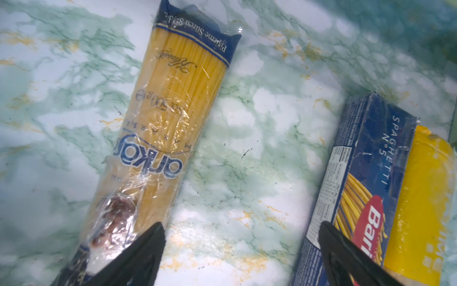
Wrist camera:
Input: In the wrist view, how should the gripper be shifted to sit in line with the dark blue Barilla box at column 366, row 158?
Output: Right 4.8 inches and up 0.1 inches.
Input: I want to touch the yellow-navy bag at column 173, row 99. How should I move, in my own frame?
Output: Left 2.2 inches, up 2.2 inches and forward 2.9 inches.
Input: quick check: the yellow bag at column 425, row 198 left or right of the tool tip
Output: Right.
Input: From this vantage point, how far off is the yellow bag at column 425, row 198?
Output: 6.8 inches.
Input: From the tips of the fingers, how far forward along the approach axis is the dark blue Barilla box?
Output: 2.6 inches.
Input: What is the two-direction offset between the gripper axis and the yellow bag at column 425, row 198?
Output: Right 7.9 inches and down 1.7 inches.
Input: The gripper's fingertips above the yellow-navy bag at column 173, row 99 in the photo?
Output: No.
